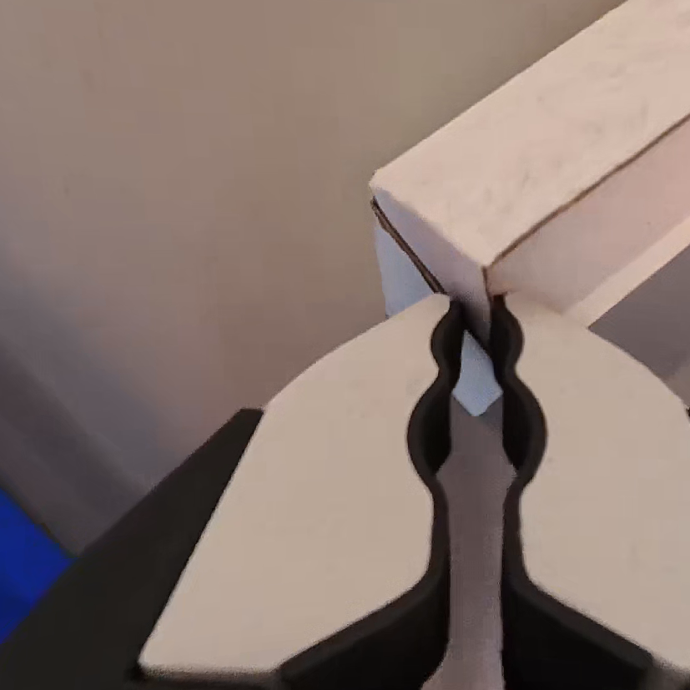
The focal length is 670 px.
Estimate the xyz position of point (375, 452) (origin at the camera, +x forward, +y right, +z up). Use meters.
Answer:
(0.088, 0.005, -0.014)

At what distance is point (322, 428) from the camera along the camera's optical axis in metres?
0.094

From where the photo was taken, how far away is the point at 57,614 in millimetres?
74

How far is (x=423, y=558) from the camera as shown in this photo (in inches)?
2.86

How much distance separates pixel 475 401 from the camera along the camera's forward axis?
179 mm

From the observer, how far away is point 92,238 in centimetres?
26.6

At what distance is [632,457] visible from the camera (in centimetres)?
8.0

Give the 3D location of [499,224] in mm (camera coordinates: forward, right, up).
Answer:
(116, 28, 21)

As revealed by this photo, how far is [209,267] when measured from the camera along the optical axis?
10.24 inches

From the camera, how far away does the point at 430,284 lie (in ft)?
0.457

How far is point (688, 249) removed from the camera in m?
0.242
